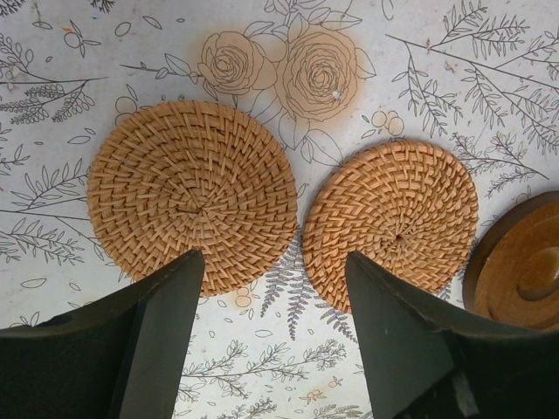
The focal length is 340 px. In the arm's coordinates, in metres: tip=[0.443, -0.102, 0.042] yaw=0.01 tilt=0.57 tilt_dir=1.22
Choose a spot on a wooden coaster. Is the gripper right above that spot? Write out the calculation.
Wooden coaster: pixel (515, 259)
Going straight down, the gripper lands at: (262, 234)
Offset right in the picture ≈ 0.160 m
Offset up in the picture ≈ -0.030 m
Picture right, in the arm's axes = (cos(yaw), sin(yaw)) = (cos(0.01), sin(0.01)) = (1.000, 0.010)
Picture up, in the arm's axes = (-sin(yaw), cos(yaw)) = (-0.010, 1.000)
Move = offset right × picture right + offset up × picture up = 0.160 × (1.000, 0.010) + (-0.030) × (-0.010, 1.000) = (0.160, -0.028) m
Target = tip + move = (0.443, -0.102) + (0.160, -0.028) = (0.603, -0.130) m
Length of the move = √(0.160² + (-0.028)²) = 0.162 m
Lined up (within 0.02 m)? 0.162 ≥ 0.02, so no
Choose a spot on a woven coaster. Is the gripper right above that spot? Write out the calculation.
Woven coaster: pixel (190, 175)
Going straight down, the gripper lands at: (262, 234)
Offset right in the picture ≈ -0.033 m
Offset up in the picture ≈ 0.032 m
Picture right, in the arm's axes = (cos(yaw), sin(yaw)) = (cos(0.01), sin(0.01)) = (1.000, 0.010)
Picture up, in the arm's axes = (-sin(yaw), cos(yaw)) = (-0.010, 1.000)
Move = offset right × picture right + offset up × picture up = -0.033 × (1.000, 0.010) + 0.032 × (-0.010, 1.000) = (-0.033, 0.032) m
Target = tip + move = (0.443, -0.102) + (-0.033, 0.032) = (0.410, -0.070) m
Length of the move = √((-0.033)² + 0.032²) = 0.046 m
Lined up (within 0.02 m)? 0.046 ≥ 0.02, so no
